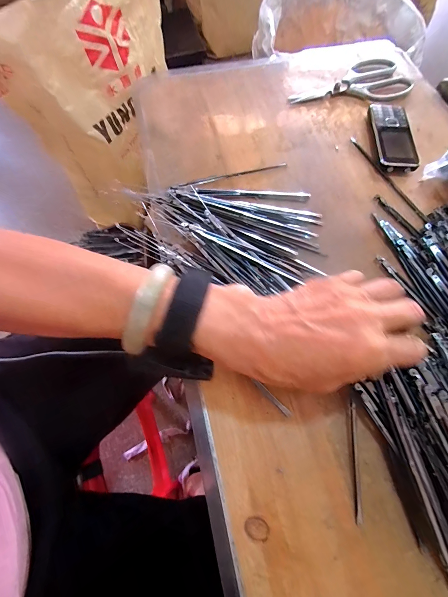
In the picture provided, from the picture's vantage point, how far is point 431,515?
0.736 feet

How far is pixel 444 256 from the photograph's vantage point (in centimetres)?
30.6

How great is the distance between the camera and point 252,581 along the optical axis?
0.220 m

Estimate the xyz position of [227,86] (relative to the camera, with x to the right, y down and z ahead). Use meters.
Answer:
(0.005, -0.343, 0.447)

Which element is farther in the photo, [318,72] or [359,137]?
[318,72]

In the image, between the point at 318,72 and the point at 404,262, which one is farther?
the point at 318,72

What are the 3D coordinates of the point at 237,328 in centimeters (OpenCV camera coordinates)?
(0.9, 2.0, 18.2)

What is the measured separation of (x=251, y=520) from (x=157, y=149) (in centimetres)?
45.5

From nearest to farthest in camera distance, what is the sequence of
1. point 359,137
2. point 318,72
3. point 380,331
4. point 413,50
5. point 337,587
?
1. point 380,331
2. point 337,587
3. point 359,137
4. point 318,72
5. point 413,50

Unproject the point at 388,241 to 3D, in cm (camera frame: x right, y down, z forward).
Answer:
(20.2, -7.0, 33.8)

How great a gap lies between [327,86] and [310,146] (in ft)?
0.424

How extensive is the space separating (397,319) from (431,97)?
47.9cm

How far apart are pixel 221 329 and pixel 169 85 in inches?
18.45

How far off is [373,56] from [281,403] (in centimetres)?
58.8

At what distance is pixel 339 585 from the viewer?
0.722ft

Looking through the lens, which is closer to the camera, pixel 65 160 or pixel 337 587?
pixel 337 587

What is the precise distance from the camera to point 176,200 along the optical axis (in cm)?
34.2

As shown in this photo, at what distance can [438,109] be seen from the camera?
436 millimetres

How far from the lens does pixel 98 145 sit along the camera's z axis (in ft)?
2.245

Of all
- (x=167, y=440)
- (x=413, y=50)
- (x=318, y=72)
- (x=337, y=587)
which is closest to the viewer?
(x=337, y=587)

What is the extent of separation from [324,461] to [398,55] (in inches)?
25.15

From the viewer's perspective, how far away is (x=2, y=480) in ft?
0.861

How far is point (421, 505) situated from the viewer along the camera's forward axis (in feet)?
0.746
